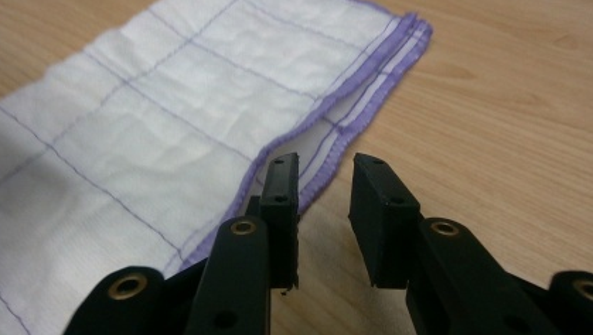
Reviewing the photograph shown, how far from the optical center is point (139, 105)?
15.6cm

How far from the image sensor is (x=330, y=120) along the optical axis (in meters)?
0.15

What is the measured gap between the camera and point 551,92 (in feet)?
0.52

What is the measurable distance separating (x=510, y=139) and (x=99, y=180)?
0.613 feet

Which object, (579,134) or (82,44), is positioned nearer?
(579,134)

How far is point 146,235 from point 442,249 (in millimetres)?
106

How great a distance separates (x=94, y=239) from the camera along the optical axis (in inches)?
4.66

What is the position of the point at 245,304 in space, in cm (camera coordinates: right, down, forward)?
(-0.8, 2.1, 4.8)

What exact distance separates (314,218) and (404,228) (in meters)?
0.06

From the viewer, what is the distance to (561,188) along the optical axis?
12.9cm

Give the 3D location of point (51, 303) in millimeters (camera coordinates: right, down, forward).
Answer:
(-85, 47, 106)

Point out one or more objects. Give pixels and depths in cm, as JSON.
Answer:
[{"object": "purple hem", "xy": [338, 147], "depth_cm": 14.0}]

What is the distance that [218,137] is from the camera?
0.14 meters

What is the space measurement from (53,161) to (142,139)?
40 millimetres

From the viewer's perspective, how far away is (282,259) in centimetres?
7.2

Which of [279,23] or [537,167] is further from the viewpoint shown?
[279,23]

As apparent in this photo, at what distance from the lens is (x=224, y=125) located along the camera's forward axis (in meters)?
0.15

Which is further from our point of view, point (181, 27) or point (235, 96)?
point (181, 27)
